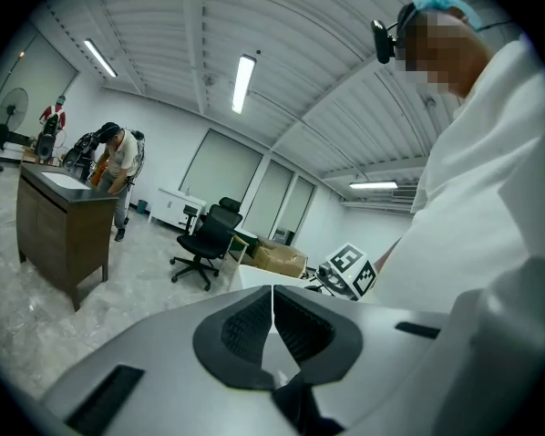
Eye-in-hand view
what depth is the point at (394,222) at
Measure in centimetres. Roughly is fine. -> about 288 centimetres
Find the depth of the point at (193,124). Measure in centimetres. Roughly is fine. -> about 278 centimetres
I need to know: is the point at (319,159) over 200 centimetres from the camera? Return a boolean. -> true
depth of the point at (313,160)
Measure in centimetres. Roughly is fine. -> about 337 centimetres
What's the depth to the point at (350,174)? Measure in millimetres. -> about 2932 millimetres
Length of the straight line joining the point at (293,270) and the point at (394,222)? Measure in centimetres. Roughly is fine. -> about 293 centimetres
